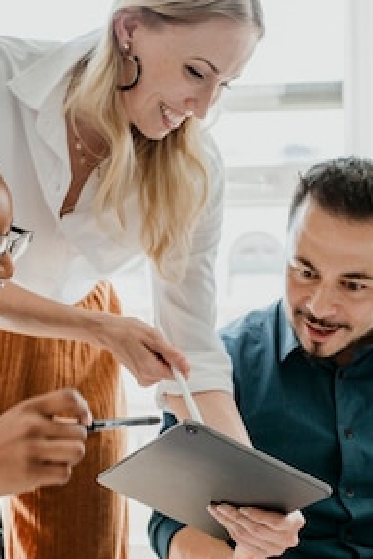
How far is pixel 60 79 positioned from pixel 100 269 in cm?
35

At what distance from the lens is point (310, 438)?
179cm

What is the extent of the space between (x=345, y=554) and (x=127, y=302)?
4.39 ft

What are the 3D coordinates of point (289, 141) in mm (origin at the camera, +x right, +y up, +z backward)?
(255, 343, -2921)

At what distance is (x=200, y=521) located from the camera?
1421 mm

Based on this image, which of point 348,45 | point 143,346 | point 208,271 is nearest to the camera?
point 143,346

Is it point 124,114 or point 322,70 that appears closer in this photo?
point 124,114

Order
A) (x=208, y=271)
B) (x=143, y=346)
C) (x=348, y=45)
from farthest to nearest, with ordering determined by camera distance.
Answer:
(x=348, y=45), (x=208, y=271), (x=143, y=346)

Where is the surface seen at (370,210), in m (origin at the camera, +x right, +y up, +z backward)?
(0.29, 0.11, -1.84)

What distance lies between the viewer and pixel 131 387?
2931 mm

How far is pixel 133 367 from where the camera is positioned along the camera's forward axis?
176 centimetres

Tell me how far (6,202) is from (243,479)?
0.51m

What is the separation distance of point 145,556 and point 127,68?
140cm

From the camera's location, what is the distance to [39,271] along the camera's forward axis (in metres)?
2.01

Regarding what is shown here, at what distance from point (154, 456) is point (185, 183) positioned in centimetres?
84

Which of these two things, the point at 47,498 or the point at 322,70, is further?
the point at 322,70

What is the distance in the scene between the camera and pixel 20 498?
2.00 m

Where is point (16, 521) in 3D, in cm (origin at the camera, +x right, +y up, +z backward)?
(-30, -43, -203)

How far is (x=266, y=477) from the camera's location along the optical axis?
1235mm

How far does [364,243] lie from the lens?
1.83 metres

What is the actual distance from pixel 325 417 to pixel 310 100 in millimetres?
1287

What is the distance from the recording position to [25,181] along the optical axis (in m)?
1.93

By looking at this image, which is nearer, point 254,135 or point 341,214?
point 341,214
